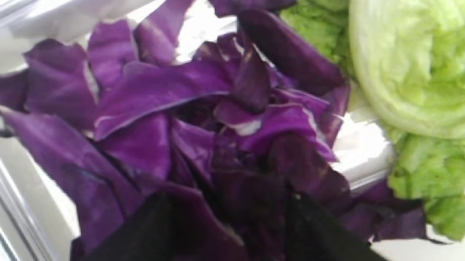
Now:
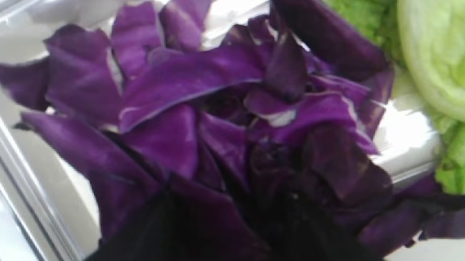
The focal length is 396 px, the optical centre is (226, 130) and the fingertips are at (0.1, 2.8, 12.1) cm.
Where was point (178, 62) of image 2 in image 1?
[152, 74]
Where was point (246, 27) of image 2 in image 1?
[215, 44]
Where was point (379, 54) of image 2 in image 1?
[336, 71]
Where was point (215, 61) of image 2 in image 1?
[187, 74]
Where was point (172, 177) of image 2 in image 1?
[146, 178]
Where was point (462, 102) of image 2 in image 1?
[408, 115]
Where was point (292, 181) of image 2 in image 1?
[259, 184]
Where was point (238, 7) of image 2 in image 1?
[208, 26]
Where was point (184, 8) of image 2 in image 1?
[158, 26]
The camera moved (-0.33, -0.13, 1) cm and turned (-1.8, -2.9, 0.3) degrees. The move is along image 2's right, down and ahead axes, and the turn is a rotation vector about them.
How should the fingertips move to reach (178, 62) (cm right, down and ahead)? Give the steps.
Same point in image 1: (152, 74)
Lens distortion: small
With the camera's turn undone = (152, 74) rotated by (1.8, 2.9, -0.3) degrees = (172, 62)
Shift in x = 172 - 178 = -6 px, too small to triangulate
Estimated depth ≈ 11.6 cm
Right of the camera = (x - centre x) × depth / focal length = (178 - 226) × 11.6 / 396 = -1.4 cm
Down from the camera = (y - centre y) × depth / focal length = (62 - 130) × 11.6 / 396 = -2.0 cm
From the fingertips = (right, down, depth) - fingertips = (-1.4, -2.0, 11.6) - (0.1, 2.8, 12.1) = (-1.5, -4.8, -0.5) cm
Between the fingers? no
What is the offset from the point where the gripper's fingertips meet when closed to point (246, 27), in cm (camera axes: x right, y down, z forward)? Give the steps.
Same point in image 1: (215, 44)
Lens distortion: small, but the shift is too small to rely on once the turn is undone
Estimated depth ≈ 13.0 cm
Right of the camera = (x - centre x) × depth / focal length = (246 - 226) × 13.0 / 396 = 0.7 cm
Down from the camera = (y - centre y) × depth / focal length = (27 - 130) × 13.0 / 396 = -3.4 cm
From the fingertips = (right, down, depth) - fingertips = (0.7, -3.4, 13.0) - (0.1, 2.8, 12.1) = (0.6, -6.2, 0.9) cm
Between the fingers? no
